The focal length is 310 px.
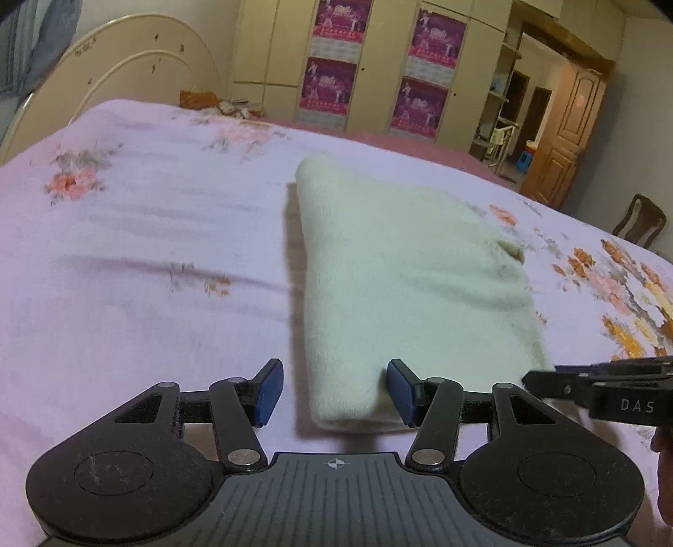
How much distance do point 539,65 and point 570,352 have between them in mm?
6010

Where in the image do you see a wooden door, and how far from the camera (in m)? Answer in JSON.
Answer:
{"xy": [576, 126], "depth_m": 2.205}

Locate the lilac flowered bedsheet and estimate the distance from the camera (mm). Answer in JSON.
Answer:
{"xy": [126, 274], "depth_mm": 240}

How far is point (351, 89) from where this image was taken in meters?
2.101

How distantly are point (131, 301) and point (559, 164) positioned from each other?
146.79 inches

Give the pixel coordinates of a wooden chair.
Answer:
[641, 219]

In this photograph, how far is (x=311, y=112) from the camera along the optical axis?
7.306 ft

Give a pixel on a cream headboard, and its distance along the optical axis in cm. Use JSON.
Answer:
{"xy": [126, 72], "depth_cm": 83.7}

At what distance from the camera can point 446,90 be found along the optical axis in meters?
2.059

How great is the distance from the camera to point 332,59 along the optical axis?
192.1cm

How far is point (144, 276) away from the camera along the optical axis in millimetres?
245

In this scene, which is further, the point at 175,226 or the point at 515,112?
the point at 515,112

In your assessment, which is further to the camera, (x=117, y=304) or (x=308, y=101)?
(x=308, y=101)

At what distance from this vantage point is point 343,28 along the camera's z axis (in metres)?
1.740

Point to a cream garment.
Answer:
[399,274]

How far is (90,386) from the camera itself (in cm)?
16.3

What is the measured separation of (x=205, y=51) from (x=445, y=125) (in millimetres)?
1942

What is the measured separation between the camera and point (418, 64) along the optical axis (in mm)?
1921

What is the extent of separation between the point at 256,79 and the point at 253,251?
244.8cm

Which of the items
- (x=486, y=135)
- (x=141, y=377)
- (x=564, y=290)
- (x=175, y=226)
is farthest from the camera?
(x=486, y=135)

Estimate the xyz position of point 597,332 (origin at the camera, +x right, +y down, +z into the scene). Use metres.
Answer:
(0.359, 0.051, 0.324)

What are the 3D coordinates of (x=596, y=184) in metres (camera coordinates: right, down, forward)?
(2.564, -1.090, 2.193)
